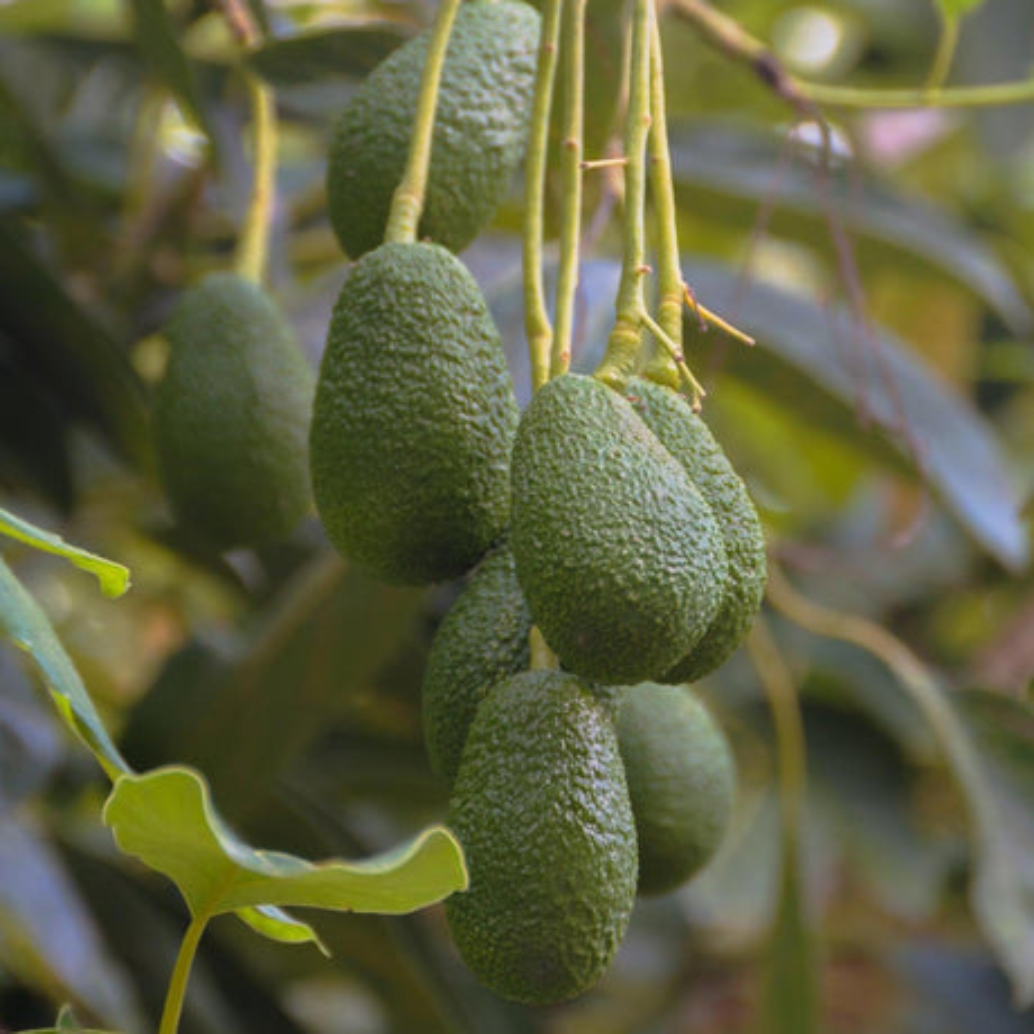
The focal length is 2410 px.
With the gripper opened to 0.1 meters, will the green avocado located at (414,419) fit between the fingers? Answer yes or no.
yes
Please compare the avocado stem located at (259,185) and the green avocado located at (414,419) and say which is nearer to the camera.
the green avocado
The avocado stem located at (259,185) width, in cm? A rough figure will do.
~1 centimeter
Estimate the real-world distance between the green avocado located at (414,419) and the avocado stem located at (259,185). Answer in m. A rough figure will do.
~0.29 meters
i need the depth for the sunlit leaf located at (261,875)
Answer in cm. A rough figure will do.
~64 centimeters
